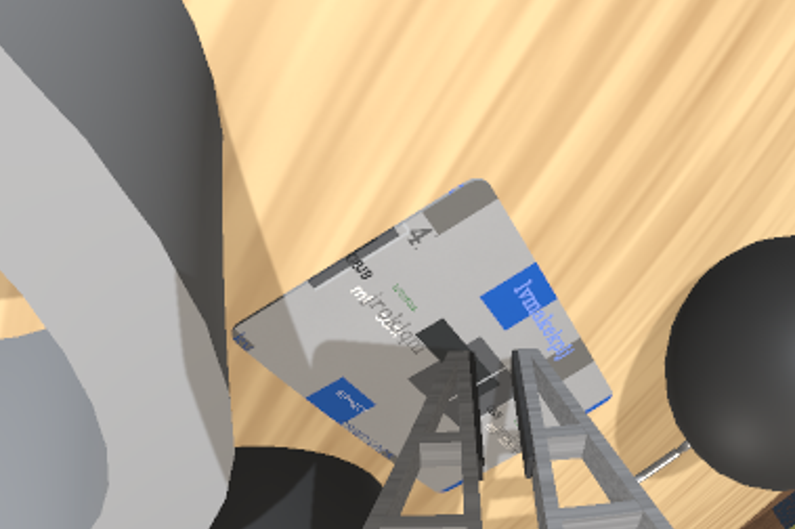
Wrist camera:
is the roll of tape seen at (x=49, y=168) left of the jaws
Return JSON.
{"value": true}

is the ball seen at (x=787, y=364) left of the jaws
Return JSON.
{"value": false}

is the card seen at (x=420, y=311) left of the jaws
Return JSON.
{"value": true}

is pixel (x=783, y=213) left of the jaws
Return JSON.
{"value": false}

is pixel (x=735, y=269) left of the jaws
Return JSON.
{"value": false}

